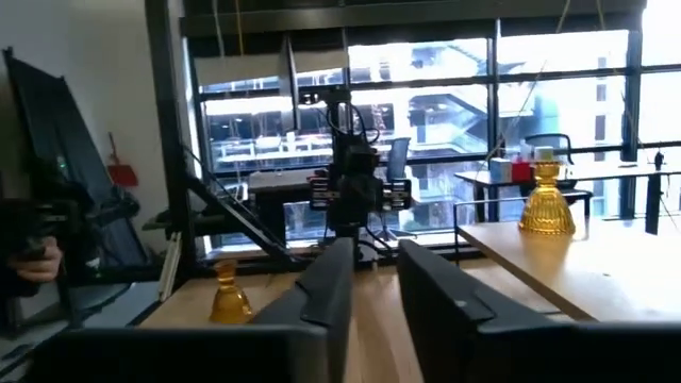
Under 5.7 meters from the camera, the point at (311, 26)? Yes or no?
Yes

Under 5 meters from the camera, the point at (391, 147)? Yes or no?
Yes

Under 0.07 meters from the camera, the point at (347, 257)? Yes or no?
No

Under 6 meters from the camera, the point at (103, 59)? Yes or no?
Yes

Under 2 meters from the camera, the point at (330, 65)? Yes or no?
No

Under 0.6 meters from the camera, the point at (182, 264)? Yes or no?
No

